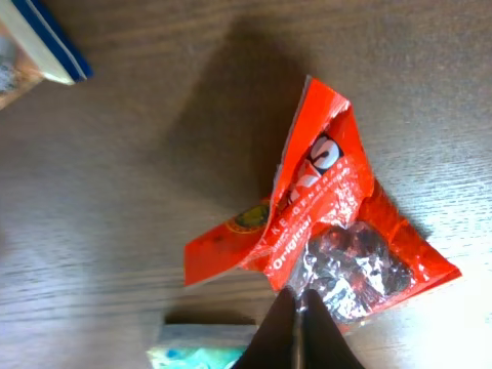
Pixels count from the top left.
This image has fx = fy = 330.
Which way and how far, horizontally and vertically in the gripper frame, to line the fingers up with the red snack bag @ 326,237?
Right by 0.014m; down by 0.023m
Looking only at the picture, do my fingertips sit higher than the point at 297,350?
Yes
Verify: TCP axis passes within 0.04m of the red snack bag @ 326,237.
Yes
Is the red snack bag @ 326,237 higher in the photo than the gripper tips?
Yes
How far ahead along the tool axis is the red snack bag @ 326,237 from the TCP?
0.070m
